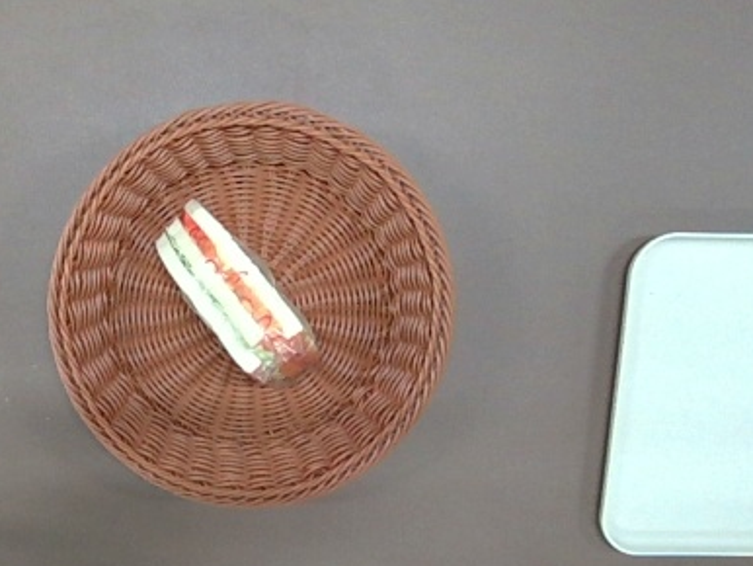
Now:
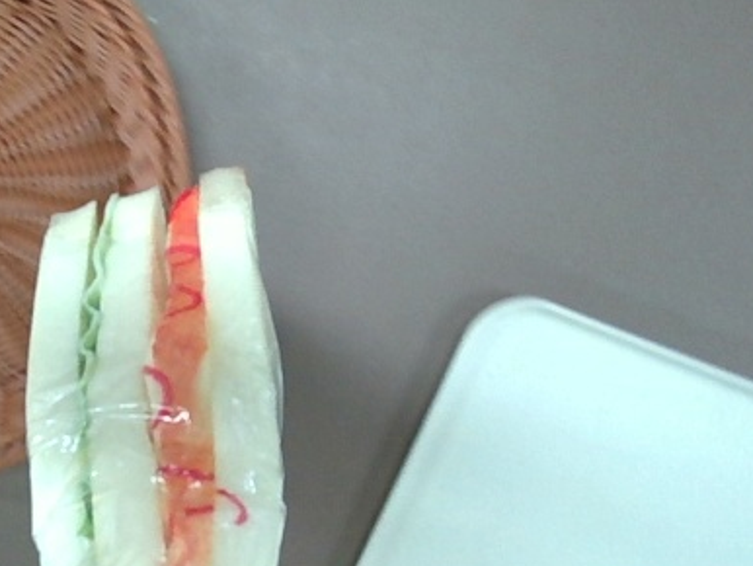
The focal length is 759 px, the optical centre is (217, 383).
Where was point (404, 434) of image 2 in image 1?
[608, 353]
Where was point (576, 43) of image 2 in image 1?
[635, 66]
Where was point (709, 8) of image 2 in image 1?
[711, 16]
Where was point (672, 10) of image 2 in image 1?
[688, 25]
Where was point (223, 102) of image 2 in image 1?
[421, 181]
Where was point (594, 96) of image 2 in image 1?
[657, 93]
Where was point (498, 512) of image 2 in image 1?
[690, 382]
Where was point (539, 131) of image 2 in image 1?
[630, 127]
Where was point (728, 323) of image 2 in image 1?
out of view
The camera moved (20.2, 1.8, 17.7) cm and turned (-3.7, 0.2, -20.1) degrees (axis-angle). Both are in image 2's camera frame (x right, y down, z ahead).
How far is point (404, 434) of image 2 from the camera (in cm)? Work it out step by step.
In image 1: (608, 353)
Lens distortion: small
Without the rotation = (608, 353) rotated by (3.7, -0.2, 20.1) degrees = (599, 441)
Shift in x = 599 − 404 = 195 px
Pixels from centre = 599 − 217 = 382 px
Depth = (focal length × move right − pixels from centre × move ahead) / shift = (759 × 20.2 − 382 × 17.7) / 195 = (15331.8 − 6761.4) / 195 = 8570.4 / 195 = 44.0 cm
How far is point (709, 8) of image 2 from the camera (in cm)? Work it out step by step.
In image 1: (711, 16)
Lens distortion: small
Without the rotation = (711, 16) rotated by (3.7, -0.2, 20.1) degrees = (827, 155)
Shift in y = 155 − 8 = 147 px
Pixels from centre = 155 − 383 = -228 px
Depth = (focal length × move down − pixels from centre × move ahead) / shift = (759 × 1.8 − (-228) × 17.7) / 147 = (1366.2 − (-4035.6)) / 147 = 5401.8 / 147 = 36.7 cm
